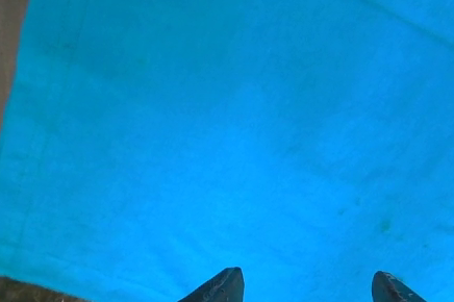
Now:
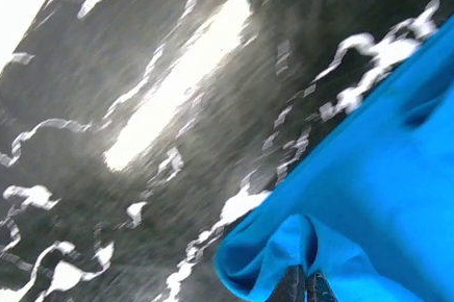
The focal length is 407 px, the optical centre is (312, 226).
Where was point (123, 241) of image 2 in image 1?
out of view
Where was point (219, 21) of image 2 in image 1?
out of view
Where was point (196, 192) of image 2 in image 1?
out of view
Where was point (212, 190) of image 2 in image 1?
out of view
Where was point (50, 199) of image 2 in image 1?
out of view
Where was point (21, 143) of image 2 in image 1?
out of view
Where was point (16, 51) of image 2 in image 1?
out of view
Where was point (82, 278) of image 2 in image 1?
out of view
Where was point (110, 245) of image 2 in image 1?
out of view
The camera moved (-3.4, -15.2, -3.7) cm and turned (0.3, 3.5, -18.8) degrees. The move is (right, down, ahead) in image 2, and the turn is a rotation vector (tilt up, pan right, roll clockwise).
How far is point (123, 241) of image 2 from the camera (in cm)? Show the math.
In image 1: out of view, so can't triangulate
Depth by eye: about 20.8 cm
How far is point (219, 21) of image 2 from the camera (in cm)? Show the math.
In image 1: out of view, so can't triangulate
Depth by eye: about 15.8 cm
